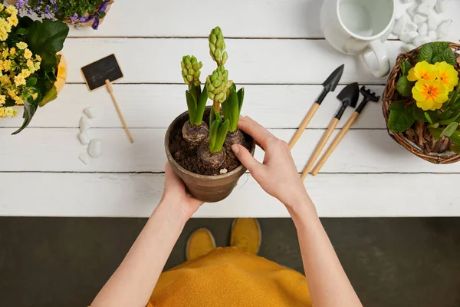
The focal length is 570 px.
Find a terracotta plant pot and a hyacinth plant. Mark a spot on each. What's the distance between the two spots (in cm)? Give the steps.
Terracotta plant pot: pixel (202, 181), depth ~ 93.0 cm
Hyacinth plant: pixel (218, 97), depth ~ 81.9 cm
Gap across the image ~ 12.9 cm
Depth gap = 93.0 - 81.9 = 11.1 cm
Total distance = sqrt(gap across the image**2 + depth gap**2) = sqrt(12.9**2 + 11.1**2) = 17.0 cm
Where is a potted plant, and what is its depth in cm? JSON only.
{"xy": [208, 128], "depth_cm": 92.9}
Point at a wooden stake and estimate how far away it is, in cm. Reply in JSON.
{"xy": [118, 110], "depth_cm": 117.9}
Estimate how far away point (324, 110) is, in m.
1.197
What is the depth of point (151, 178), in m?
1.200
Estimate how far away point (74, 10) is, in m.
1.063
